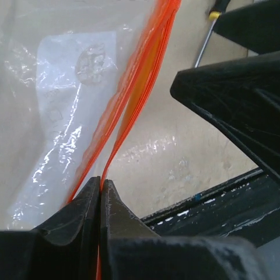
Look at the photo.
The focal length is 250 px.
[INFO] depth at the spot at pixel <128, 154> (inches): 12.7
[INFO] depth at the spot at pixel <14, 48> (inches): 10.0
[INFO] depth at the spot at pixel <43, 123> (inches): 10.9
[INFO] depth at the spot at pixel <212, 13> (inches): 12.9
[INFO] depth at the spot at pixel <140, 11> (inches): 11.9
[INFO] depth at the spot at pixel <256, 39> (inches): 7.1
